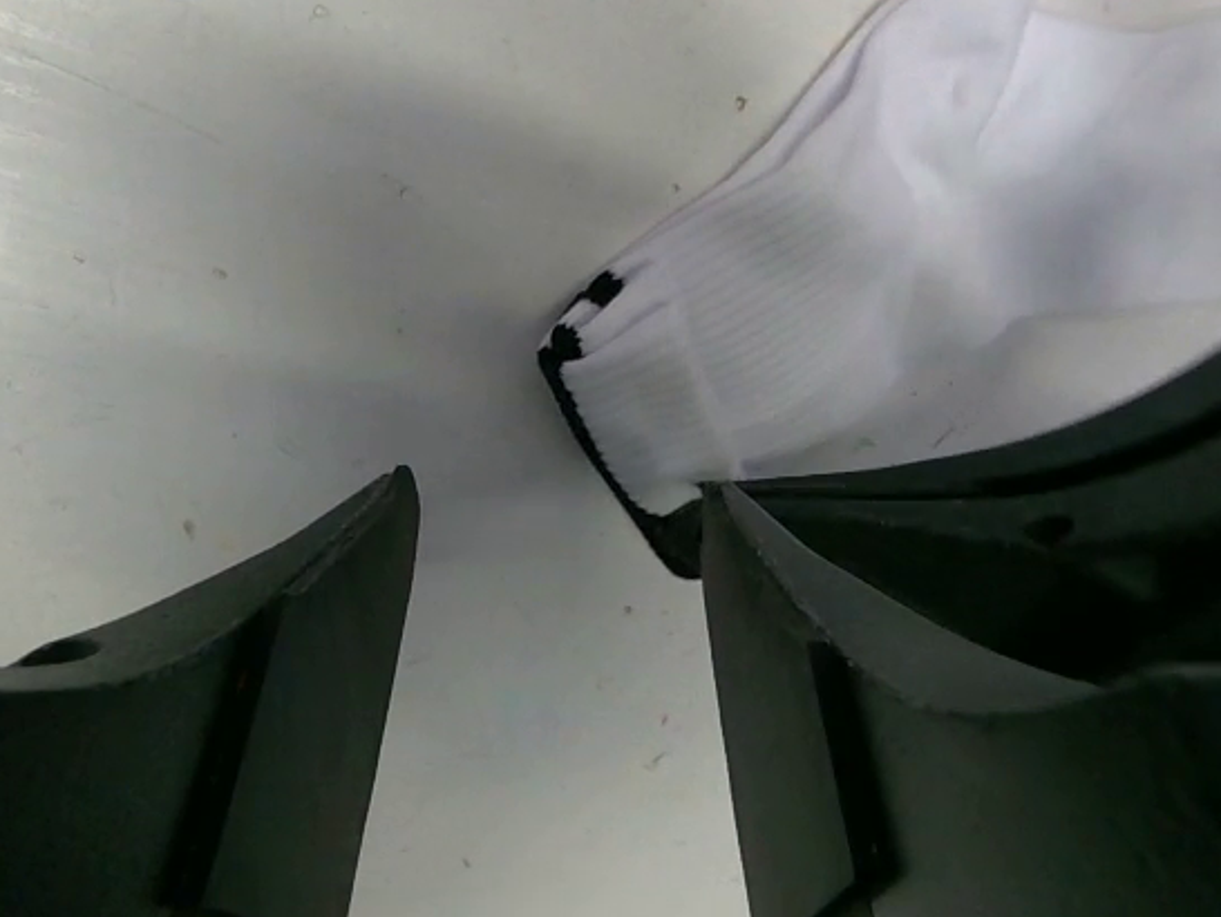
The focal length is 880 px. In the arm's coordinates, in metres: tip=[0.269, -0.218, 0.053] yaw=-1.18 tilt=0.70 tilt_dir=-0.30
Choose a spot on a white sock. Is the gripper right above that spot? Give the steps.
White sock: at (994, 162)
Going straight down, the gripper lands at: (466, 410)
Gap right in the image ≈ 0.144 m
Gap up in the image ≈ 0.047 m
Image right, in the arm's axes = (cos(yaw), sin(yaw)) = (cos(-1.18), sin(-1.18)) = (0.381, -0.925)
Image up, in the arm's axes = (-sin(yaw), cos(yaw)) = (0.925, 0.381)
Move = gap right * image right + gap up * image up = 0.144 * (0.381, -0.925) + 0.047 * (0.925, 0.381) = (0.098, -0.115) m
Target = tip + move = (0.269, -0.218) + (0.098, -0.115) = (0.367, -0.333) m
Length of the move = sqrt(0.098^2 + (-0.115)^2) = 0.151 m
Lined up (within 0.02 m)? 0.151 >= 0.02, so no
